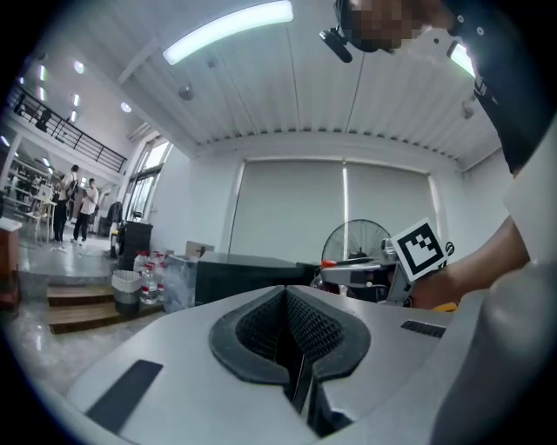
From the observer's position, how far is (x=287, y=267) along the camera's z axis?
1.369ft

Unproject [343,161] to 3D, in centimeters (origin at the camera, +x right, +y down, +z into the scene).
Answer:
(101.9, -98.9, 195.0)

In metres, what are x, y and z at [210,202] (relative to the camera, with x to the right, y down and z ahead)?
(-1.184, -0.300, 2.020)

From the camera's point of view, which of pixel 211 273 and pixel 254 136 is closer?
pixel 211 273

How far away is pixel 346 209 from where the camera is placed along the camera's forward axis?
182.0cm

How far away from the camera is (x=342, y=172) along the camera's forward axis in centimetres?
193.7

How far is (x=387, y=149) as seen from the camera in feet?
5.286

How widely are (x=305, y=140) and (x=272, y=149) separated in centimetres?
56.3

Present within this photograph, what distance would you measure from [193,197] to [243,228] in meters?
1.130

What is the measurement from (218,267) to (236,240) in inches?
71.65

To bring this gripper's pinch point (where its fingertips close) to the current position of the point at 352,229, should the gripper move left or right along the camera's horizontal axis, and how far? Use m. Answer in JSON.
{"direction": "right", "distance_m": 0.663}

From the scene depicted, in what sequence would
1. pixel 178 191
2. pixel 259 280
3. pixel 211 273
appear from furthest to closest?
pixel 178 191
pixel 259 280
pixel 211 273

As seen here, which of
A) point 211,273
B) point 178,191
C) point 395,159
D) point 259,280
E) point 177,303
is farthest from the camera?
point 178,191

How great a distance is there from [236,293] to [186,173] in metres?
2.956

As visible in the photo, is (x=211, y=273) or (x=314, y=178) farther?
(x=314, y=178)

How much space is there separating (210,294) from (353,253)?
1278mm

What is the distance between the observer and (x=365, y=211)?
5.784ft

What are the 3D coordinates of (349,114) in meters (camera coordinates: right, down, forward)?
(0.946, -1.493, 1.416)

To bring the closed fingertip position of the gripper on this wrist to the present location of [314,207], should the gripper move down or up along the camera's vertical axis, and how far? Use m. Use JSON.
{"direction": "up", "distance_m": 0.256}

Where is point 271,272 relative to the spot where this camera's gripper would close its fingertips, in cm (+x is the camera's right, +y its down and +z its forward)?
(-3.7, 10.2, 27.0)

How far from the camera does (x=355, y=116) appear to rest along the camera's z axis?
141.3cm

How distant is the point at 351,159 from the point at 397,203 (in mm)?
1035

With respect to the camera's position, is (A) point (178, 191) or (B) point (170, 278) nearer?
(B) point (170, 278)

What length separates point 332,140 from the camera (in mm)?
1763

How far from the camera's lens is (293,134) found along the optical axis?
6.244ft

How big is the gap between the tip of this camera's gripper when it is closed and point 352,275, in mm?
132

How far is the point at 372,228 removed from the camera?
1113 mm
